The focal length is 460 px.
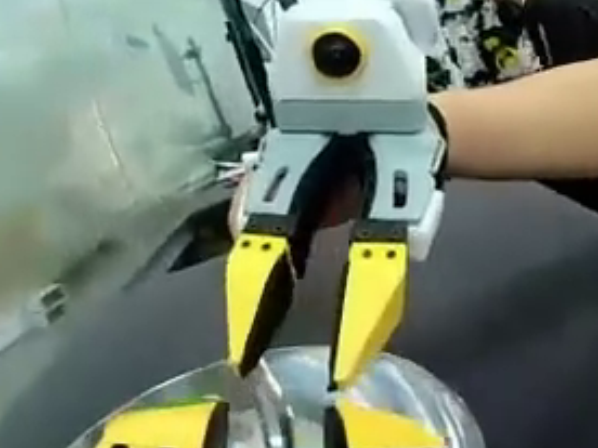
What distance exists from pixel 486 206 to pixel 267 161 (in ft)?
1.513

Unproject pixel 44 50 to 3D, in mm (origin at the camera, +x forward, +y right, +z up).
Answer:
(804, -527, 365)

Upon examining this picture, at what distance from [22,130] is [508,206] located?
792 mm

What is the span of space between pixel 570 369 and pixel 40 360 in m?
0.660

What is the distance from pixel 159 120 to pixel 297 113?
132.9 centimetres

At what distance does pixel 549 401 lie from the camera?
248 mm

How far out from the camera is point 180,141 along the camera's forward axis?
1.623 metres

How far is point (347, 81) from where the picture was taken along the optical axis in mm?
209

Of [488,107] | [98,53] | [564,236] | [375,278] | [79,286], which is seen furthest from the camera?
[98,53]

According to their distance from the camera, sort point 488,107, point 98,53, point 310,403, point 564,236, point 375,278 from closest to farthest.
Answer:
point 375,278 < point 310,403 < point 488,107 < point 564,236 < point 98,53

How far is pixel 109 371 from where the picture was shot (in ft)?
1.639

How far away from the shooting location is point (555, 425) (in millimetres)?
228

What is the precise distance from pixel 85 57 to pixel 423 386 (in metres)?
1.098

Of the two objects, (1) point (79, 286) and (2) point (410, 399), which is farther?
(1) point (79, 286)

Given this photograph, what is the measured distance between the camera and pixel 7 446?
0.379 metres

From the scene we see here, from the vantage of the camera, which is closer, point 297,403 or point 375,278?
point 375,278

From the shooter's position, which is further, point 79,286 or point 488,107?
point 79,286

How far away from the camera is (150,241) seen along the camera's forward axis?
3.830 feet

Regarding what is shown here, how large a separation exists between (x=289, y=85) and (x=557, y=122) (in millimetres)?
204

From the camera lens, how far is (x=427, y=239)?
18.5 cm

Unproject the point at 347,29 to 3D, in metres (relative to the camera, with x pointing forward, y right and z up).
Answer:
(0.194, 0.023, 0.088)

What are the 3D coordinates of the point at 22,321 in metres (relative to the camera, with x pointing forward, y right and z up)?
(0.611, -0.427, -0.156)

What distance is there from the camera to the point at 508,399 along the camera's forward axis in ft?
0.878
